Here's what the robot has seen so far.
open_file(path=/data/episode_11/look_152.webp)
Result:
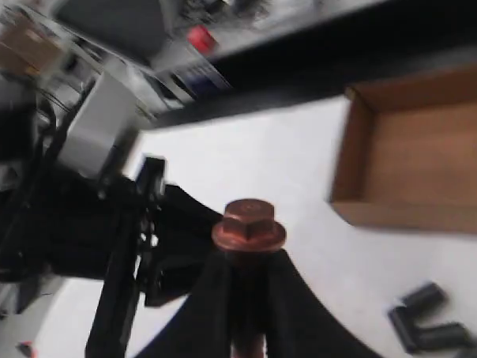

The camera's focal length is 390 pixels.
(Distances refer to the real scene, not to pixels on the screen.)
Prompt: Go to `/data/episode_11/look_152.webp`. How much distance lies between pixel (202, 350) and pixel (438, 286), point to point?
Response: roughly 336 millimetres

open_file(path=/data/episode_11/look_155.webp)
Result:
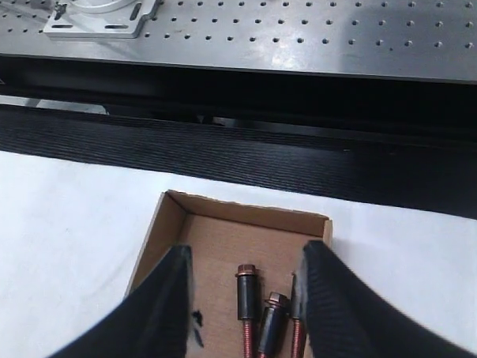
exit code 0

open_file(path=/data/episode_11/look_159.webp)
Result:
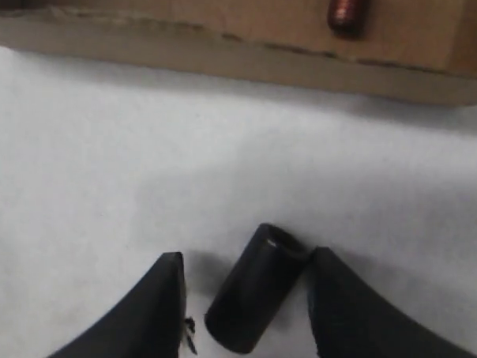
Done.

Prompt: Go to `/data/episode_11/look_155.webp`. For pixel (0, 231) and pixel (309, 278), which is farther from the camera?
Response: pixel (0, 231)

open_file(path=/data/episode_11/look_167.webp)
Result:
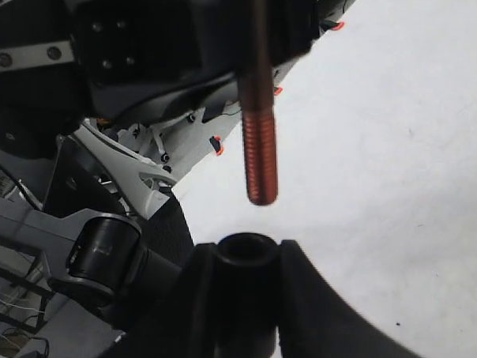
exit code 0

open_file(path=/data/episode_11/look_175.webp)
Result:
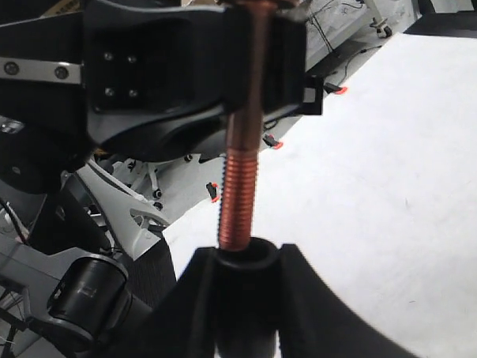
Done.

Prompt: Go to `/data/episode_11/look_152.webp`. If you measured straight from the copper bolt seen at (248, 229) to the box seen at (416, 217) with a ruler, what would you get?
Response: roughly 323 millimetres

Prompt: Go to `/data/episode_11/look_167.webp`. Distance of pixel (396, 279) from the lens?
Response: roughly 353 millimetres

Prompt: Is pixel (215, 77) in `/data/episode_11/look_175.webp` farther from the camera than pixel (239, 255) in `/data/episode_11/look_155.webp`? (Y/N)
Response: N

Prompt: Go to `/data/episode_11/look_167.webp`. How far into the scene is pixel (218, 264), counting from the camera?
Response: roughly 103 millimetres

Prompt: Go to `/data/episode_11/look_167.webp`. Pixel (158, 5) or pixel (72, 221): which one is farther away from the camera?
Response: pixel (72, 221)

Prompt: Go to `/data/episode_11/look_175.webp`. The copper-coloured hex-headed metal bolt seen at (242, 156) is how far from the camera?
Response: roughly 96 millimetres

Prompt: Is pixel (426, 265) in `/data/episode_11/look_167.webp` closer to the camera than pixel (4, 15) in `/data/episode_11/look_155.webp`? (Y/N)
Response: Y

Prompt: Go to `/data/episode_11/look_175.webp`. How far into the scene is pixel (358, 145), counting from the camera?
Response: roughly 585 millimetres

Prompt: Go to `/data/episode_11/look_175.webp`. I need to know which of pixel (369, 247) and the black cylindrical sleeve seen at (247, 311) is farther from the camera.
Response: pixel (369, 247)

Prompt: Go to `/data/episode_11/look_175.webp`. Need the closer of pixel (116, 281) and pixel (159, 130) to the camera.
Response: pixel (159, 130)

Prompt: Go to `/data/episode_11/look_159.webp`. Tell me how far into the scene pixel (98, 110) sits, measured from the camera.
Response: roughly 128 millimetres

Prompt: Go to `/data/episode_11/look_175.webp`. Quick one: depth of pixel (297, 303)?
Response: roughly 87 millimetres

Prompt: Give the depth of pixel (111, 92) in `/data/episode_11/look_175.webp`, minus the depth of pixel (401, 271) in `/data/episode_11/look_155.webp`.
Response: -196 millimetres

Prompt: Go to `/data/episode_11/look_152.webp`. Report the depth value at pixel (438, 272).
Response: roughly 352 millimetres

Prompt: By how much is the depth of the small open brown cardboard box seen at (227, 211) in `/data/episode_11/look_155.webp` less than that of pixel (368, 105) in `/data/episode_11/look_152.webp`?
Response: 129 millimetres

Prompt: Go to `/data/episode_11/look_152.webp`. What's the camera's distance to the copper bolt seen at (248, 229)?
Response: roughly 95 millimetres

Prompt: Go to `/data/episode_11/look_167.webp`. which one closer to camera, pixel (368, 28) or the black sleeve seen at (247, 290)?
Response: the black sleeve seen at (247, 290)

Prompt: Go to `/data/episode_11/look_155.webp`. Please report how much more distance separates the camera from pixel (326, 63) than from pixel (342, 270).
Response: roughly 263 millimetres

